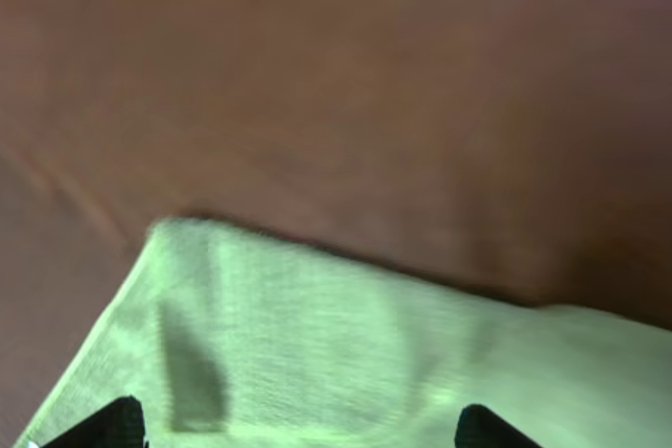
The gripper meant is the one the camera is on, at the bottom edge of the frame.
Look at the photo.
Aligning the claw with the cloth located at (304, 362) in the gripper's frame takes 0.2 centimeters to the right and 5.4 centimeters down.
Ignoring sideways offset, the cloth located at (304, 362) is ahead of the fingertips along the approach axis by 10.0 centimeters.
